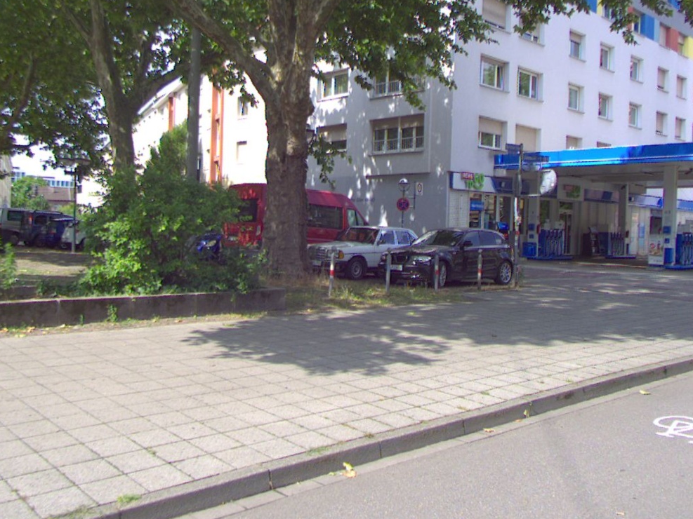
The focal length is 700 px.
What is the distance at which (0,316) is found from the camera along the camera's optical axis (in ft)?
25.7

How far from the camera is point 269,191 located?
14650 mm

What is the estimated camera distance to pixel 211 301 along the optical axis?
393 inches

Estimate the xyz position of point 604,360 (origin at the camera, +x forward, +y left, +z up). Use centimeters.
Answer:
(834, -293, -111)

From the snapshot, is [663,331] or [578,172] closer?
[663,331]

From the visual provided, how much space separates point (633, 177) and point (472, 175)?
12227 millimetres

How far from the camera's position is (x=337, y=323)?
979 centimetres

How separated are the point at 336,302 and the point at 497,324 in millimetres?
2700

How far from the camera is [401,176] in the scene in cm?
3351

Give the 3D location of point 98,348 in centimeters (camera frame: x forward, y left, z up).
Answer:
(714, 260, -90)

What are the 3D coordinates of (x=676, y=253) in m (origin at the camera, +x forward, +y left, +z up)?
(30.89, -13.89, 0.27)

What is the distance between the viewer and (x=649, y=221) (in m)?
46.9

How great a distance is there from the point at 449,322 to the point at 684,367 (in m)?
3.12

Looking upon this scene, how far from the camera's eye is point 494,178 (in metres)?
33.9

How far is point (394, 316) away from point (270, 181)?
5.05 meters

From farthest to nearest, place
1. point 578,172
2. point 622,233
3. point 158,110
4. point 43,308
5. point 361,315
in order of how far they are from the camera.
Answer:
point 158,110 → point 622,233 → point 578,172 → point 361,315 → point 43,308

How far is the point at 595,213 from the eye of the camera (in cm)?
4158

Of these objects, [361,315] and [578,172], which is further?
[578,172]

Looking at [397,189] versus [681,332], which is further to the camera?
[397,189]

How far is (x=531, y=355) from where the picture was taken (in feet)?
27.5

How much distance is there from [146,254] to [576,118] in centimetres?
3386

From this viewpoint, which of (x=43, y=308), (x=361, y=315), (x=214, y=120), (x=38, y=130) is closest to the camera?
(x=43, y=308)

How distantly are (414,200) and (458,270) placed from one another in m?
16.4
